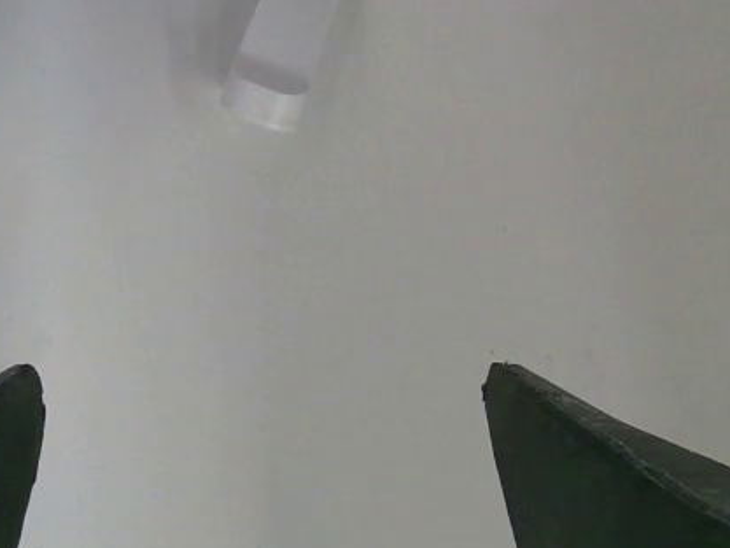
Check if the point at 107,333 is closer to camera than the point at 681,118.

yes

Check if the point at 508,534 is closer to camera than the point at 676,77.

yes

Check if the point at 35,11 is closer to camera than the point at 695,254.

yes

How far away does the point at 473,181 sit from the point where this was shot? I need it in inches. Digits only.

12.1

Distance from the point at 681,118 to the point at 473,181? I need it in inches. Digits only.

3.8

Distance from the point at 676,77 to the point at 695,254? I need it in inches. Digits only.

3.0

